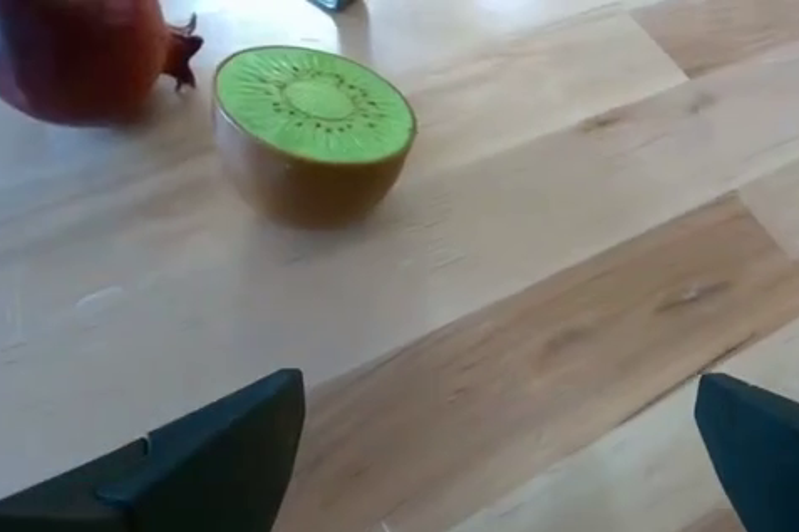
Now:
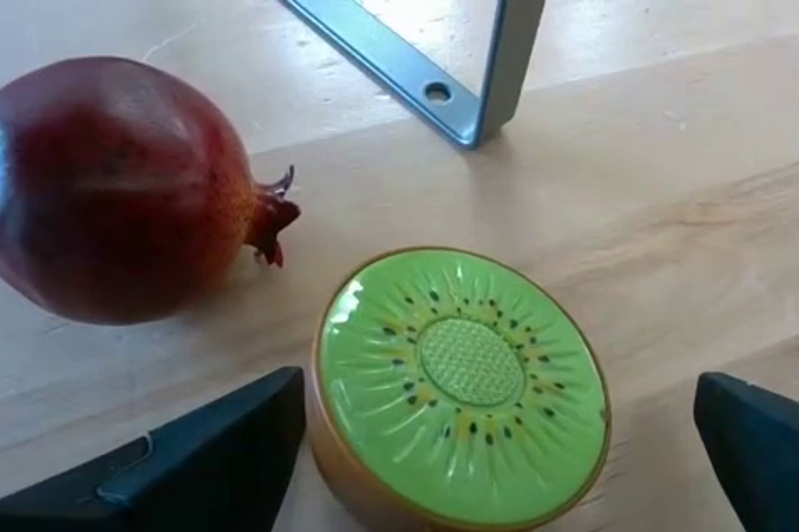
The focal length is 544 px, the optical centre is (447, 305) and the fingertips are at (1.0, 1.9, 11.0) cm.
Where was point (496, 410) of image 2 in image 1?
[334, 120]
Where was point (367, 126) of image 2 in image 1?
out of view
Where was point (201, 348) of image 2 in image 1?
[141, 152]
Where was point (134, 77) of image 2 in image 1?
out of view
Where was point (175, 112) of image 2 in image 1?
out of view
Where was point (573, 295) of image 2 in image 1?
[418, 102]
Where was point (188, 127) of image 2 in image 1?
out of view
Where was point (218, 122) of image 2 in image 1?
out of view
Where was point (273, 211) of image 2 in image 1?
[183, 44]
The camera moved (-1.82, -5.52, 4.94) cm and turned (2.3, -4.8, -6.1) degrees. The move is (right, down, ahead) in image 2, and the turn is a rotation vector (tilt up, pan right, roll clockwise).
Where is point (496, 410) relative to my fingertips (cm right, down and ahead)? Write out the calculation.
Match in image 1: (334, 120)
Lens distortion: small
With the camera's turn undone = (334, 120) rotated by (-2.3, 4.8, 6.1) degrees = (400, 138)
Parallax in y = 138 - 410 = -272 px
Pixels from centre = 138 - 305 = -167 px
Depth = (focal length * move down - pixels from centre * move ahead) / parallax = (544 * (-5.52) - (-167) * 4.94) / (-272) = (-3002.88 - (-824.98)) / (-272) = -2177.9 / (-272) = 8.0 cm
Right of the camera = (x - centre x) * depth / focal length = (496 - 447) * 8.0 / 544 = 0.7 cm
Down from the camera = (y - centre y) * depth / focal length = (410 - 305) * 8.0 / 544 = 1.5 cm
Offset = (right, down, depth) - fingertips = (0.7, 1.5, 8.0) - (1.0, 1.9, 11.0) = (-0.3, -0.4, -3.0) cm
Between the fingers? maybe
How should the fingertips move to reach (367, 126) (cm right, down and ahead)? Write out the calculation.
Match in image 1: out of view, so can't triangulate
Depth by eye: about 14.2 cm
Right of the camera = (x - centre x) * depth / focal length = (367 - 447) * 14.2 / 544 = -2.1 cm
Down from the camera = (y - centre y) * depth / focal length = (126 - 305) * 14.2 / 544 = -4.7 cm
Offset = (right, down, depth) - fingertips = (-2.1, -4.7, 14.2) - (1.0, 1.9, 11.0) = (-3.1, -6.6, 3.2) cm
Between the fingers? no
